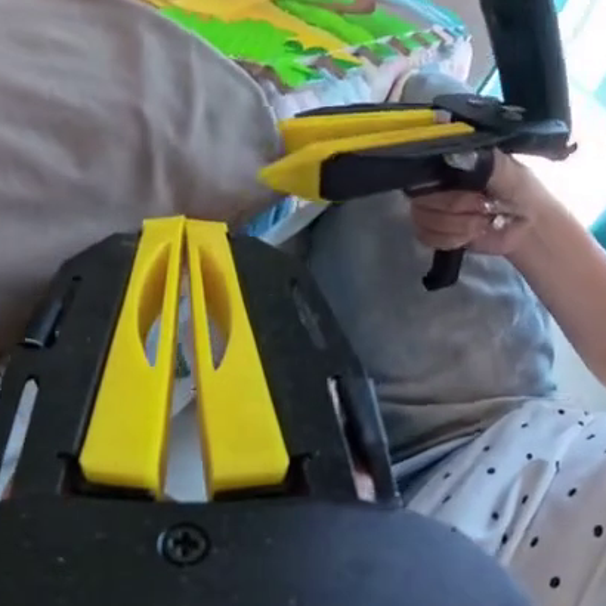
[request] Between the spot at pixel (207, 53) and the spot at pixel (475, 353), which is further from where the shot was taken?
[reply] the spot at pixel (475, 353)
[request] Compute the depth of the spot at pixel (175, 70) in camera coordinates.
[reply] 0.225 m
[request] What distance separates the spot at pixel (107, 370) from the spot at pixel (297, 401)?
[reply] 0.037 m
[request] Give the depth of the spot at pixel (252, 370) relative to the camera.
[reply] 0.081 m
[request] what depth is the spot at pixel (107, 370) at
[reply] 0.074 m
